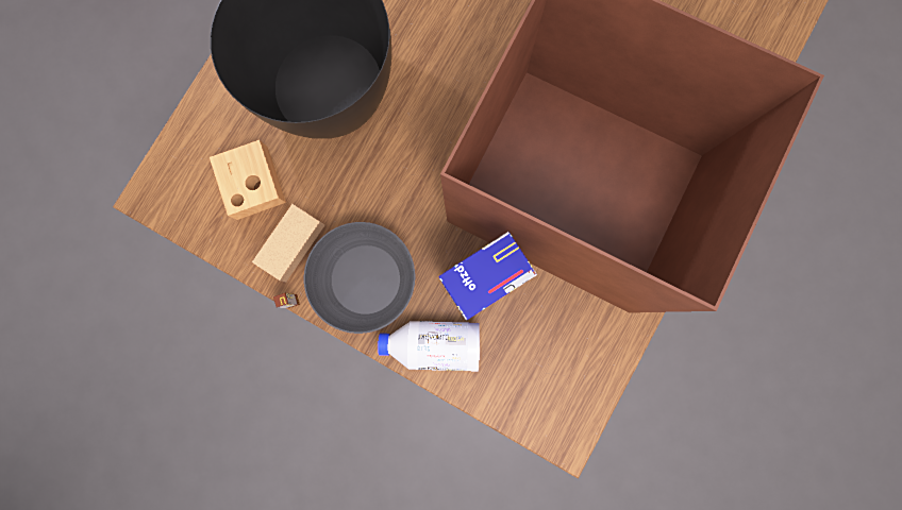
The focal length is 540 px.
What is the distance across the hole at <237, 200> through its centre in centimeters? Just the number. 1.9
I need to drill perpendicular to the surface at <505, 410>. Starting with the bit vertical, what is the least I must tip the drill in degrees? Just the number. 0
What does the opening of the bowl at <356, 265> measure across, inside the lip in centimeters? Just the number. 14.7
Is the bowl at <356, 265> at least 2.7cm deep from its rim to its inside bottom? yes
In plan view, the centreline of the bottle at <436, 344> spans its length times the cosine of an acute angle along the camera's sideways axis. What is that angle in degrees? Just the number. 2
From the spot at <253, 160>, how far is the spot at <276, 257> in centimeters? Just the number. 14.4
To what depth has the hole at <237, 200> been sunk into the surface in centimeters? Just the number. 3.2
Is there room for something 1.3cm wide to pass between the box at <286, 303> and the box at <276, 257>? yes
